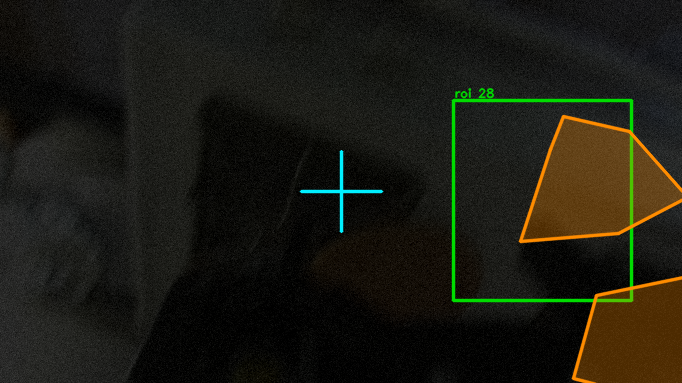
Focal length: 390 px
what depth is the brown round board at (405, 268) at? The scene depth at the brown round board at (405, 268) is 40.5 cm.
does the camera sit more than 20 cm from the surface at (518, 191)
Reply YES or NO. YES
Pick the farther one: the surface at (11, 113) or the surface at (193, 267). In terms of distance to the camera, between the surface at (11, 113) and the surface at (193, 267) the larger belongs to the surface at (11, 113).
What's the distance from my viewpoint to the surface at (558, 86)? From where the picture was taken, the surface at (558, 86) is about 42.3 cm away.
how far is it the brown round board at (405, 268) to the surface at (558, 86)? In the real scene, the brown round board at (405, 268) and the surface at (558, 86) are separated by 25.8 cm, point to point.
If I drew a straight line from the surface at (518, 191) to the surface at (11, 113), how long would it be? A string stretched from the surface at (518, 191) to the surface at (11, 113) would measure 80.8 cm.
